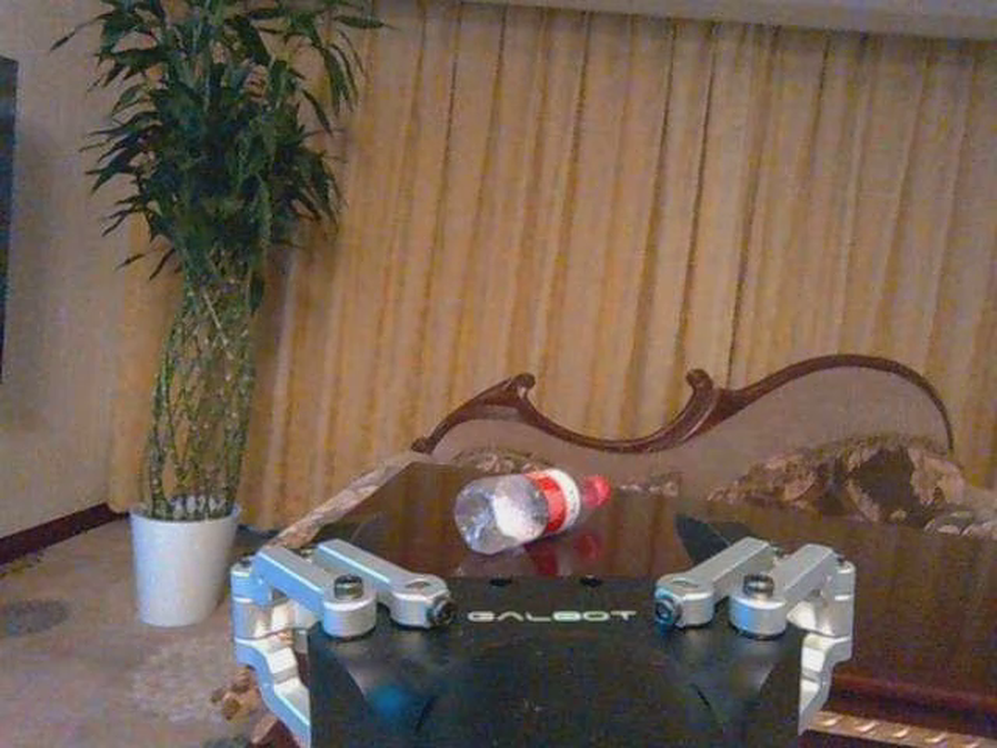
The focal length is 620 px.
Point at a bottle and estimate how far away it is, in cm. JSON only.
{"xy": [503, 513], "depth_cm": 52.3}
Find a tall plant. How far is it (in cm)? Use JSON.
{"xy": [209, 133], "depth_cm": 174.1}
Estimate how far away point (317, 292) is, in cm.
254.2
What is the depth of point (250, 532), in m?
2.573
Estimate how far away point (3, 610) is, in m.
1.866
